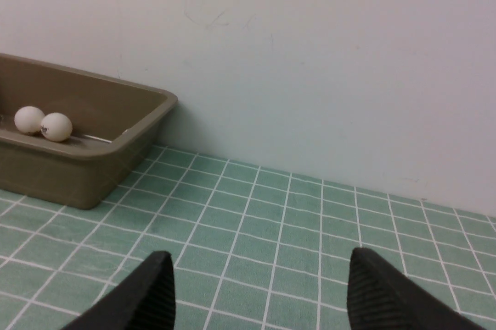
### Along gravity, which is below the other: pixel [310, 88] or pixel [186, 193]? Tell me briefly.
Pixel [186, 193] is lower.

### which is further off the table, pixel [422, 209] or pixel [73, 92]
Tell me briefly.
It's pixel [73, 92].

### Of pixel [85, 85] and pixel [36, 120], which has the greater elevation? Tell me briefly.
It's pixel [85, 85].

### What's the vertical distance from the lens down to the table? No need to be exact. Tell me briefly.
It's 28 centimetres up.

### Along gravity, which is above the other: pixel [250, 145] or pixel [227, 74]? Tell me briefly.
Pixel [227, 74] is higher.

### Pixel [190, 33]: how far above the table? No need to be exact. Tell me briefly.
It's 17 centimetres up.

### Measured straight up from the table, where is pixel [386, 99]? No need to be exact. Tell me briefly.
It's 14 centimetres up.

